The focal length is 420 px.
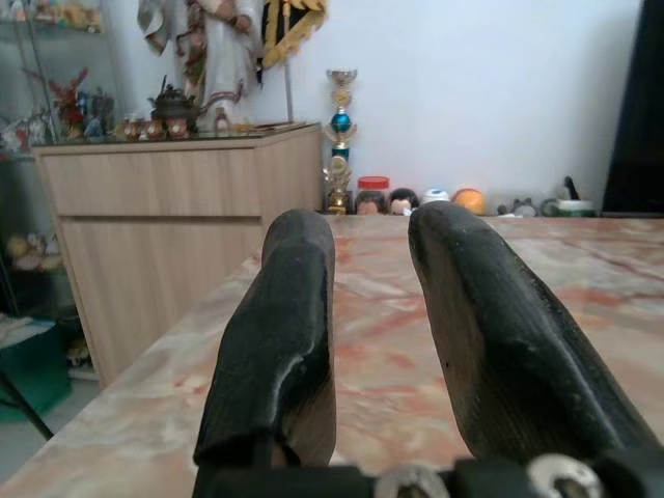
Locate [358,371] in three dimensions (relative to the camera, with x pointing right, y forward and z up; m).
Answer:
(0.022, 0.364, -0.111)

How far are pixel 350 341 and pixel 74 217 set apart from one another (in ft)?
2.96

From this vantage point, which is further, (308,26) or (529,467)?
(308,26)

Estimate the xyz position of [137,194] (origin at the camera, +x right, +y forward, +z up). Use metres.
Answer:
(-0.448, 0.960, 0.114)

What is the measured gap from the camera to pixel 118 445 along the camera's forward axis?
0.30 meters

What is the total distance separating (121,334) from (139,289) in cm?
16.6

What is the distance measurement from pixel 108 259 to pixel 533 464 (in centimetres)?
114.9

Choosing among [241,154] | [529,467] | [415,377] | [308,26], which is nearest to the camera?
[529,467]

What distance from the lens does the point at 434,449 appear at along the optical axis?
0.911 feet

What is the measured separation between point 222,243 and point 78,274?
427 millimetres

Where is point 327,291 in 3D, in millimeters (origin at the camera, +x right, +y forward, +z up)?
(-1, 70, -8)

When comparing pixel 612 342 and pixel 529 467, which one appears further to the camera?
pixel 612 342

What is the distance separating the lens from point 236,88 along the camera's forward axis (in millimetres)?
1058

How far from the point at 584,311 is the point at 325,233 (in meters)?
0.45

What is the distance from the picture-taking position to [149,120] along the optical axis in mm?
966

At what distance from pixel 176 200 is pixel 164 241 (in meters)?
0.11

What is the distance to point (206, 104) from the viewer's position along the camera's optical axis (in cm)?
102.2

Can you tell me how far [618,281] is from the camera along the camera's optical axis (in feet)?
1.68

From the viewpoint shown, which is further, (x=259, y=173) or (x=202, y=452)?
(x=259, y=173)

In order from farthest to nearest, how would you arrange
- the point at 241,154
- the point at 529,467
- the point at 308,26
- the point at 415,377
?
the point at 308,26
the point at 241,154
the point at 415,377
the point at 529,467

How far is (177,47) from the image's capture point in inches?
38.75

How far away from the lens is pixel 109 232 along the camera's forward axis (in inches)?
39.91

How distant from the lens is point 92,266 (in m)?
1.06
